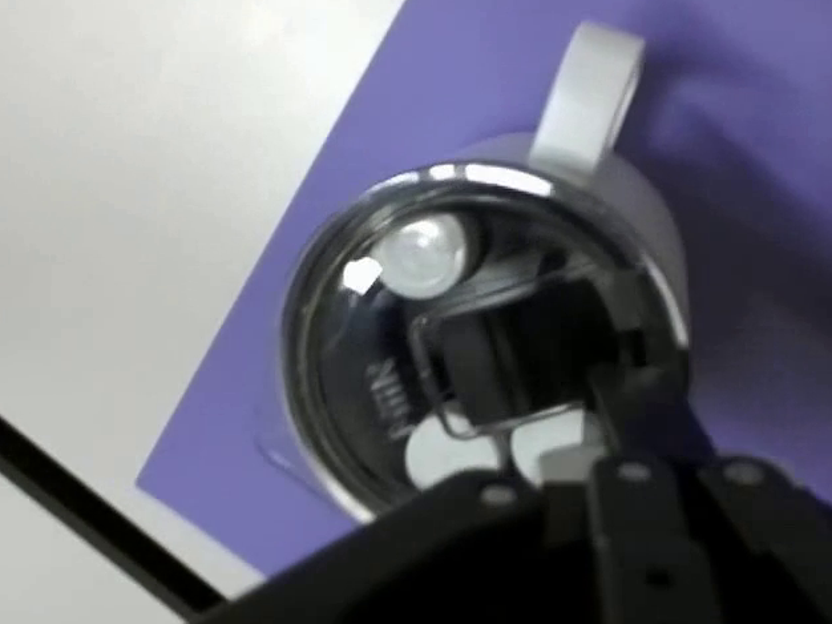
1. How wide is the lid where the fingers would close on it? Tell me briefly.
I'd put it at 56 mm.
2. What is the longest measurement of the lid? Tell me briefly.
Roughly 81 mm.
3. What is the distance between the camera and the lid? Tell me briefly.
The lid sits about 202 mm away.
